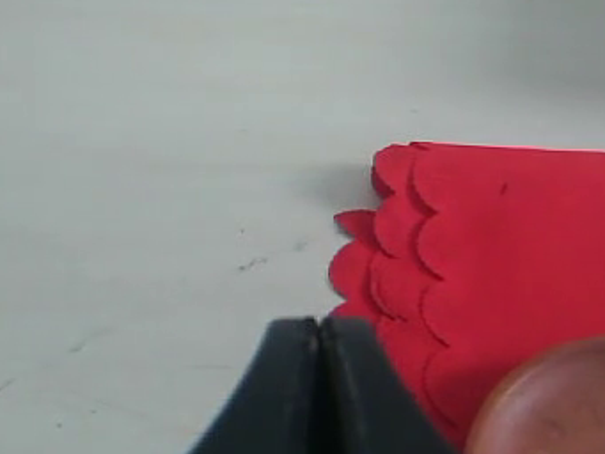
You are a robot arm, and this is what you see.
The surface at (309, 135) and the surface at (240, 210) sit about 7 cm from each other.
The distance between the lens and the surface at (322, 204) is 40 cm.
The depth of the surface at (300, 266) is 37 cm.
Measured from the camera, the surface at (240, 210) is 40 cm away.
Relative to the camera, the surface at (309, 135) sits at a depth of 44 cm.
